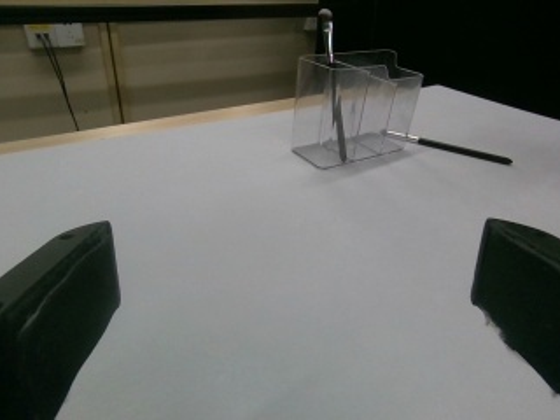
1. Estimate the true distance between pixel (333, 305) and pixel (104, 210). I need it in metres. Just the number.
0.198
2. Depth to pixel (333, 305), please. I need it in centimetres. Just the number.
23.8
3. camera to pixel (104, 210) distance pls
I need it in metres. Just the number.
0.304
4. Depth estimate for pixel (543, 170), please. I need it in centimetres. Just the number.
42.9
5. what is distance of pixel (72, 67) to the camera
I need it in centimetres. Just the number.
129.0
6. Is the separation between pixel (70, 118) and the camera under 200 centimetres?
Yes
